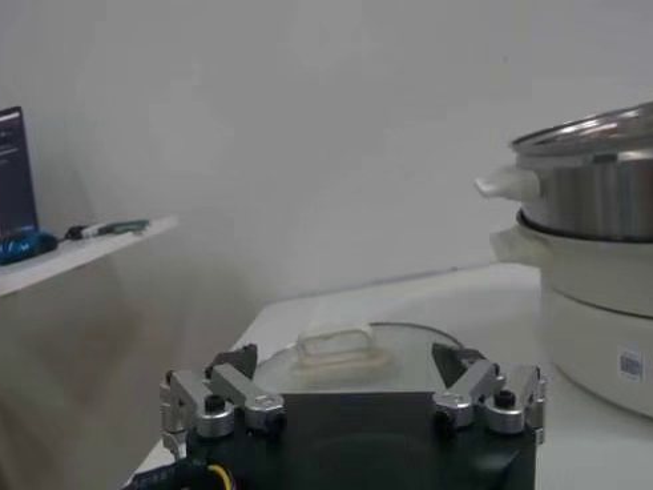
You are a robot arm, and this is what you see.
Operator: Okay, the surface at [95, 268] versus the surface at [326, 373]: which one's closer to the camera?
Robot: the surface at [326, 373]
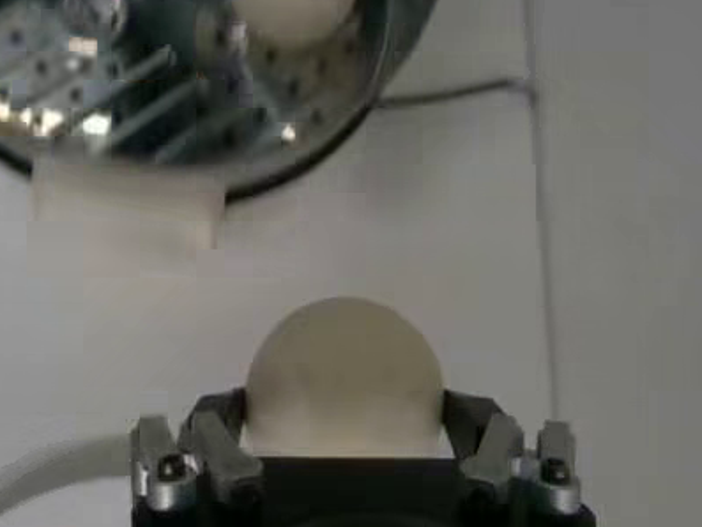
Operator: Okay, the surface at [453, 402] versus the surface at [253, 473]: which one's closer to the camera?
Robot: the surface at [253, 473]
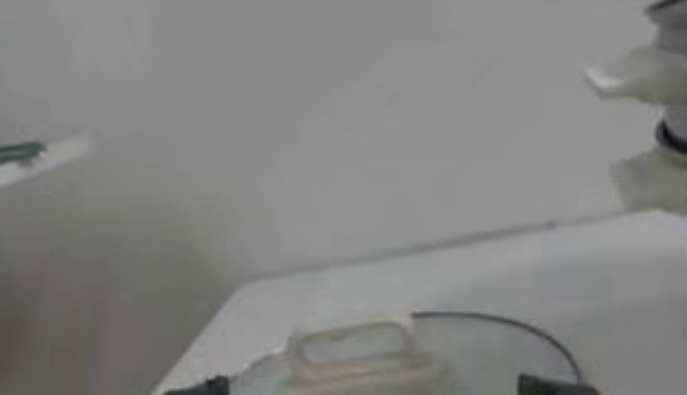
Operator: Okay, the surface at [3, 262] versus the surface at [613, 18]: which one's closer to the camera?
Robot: the surface at [613, 18]
